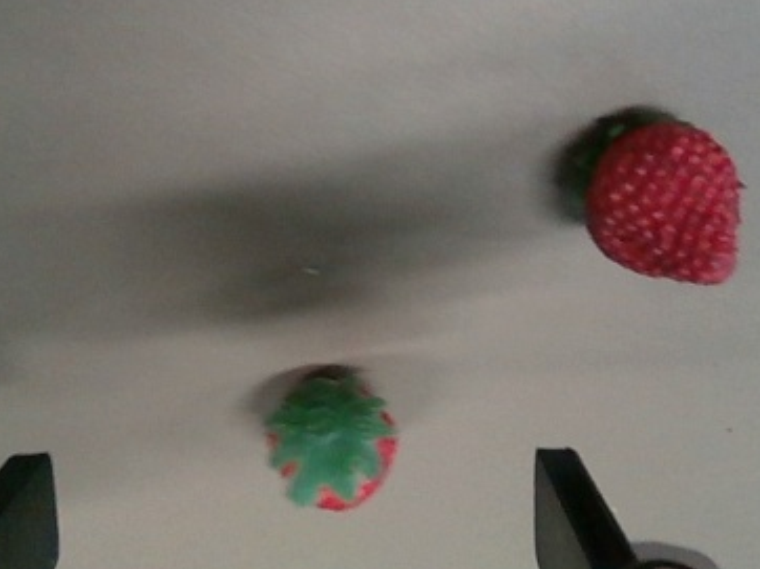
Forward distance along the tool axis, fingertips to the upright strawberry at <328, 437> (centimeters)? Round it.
2 cm.

